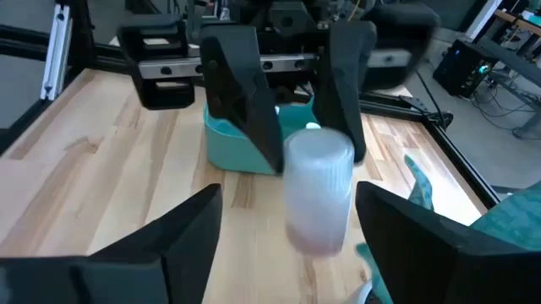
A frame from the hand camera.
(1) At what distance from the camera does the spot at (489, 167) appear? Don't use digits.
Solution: Two hundred eleven centimetres.
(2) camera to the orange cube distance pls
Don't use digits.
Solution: Can't see any orange cube.
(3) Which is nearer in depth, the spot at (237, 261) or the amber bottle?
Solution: Can't see any amber bottle.
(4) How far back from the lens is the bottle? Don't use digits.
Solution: Eleven centimetres.
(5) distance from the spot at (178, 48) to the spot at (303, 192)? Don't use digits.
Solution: Eleven centimetres.
